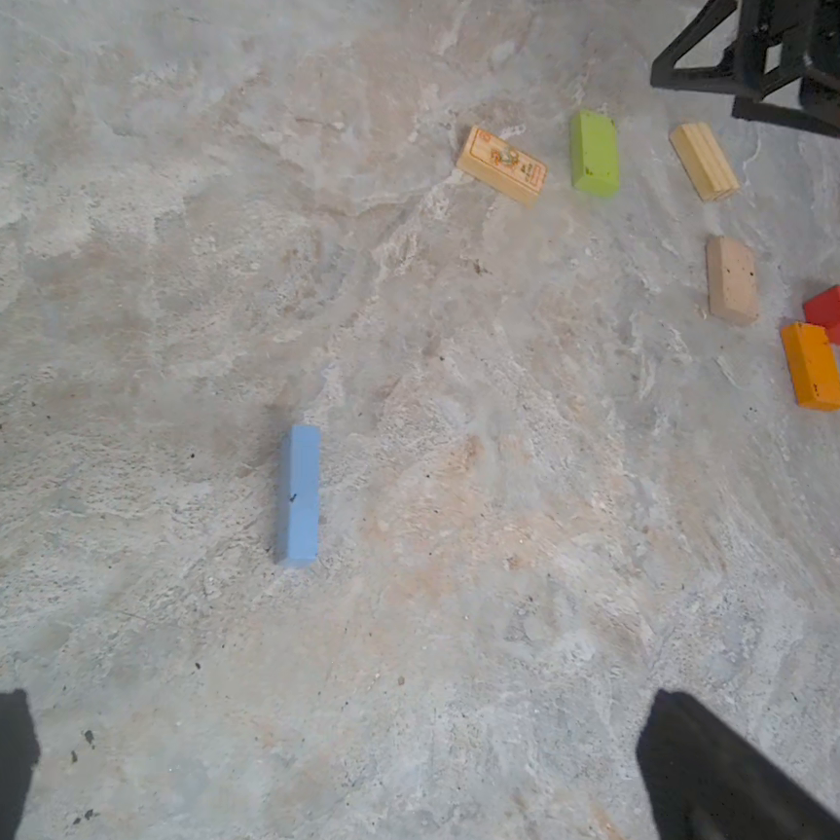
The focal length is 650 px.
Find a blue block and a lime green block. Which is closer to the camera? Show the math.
Blue block: at (302, 441), depth: about 32.1 cm
Lime green block: at (594, 132), depth: about 49.2 cm
Compare the depths: 32.1 < 49.2
Closer to the camera: blue block
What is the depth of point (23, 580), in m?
0.29
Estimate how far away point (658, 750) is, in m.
0.09
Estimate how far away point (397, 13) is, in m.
0.50
